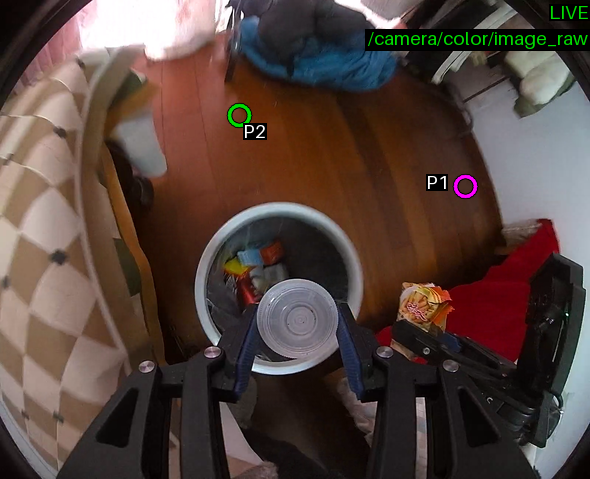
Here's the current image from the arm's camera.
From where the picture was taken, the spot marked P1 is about 38.5 inches away.
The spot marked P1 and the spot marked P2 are 46.6 inches apart.
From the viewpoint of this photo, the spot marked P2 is 22.8 inches away.
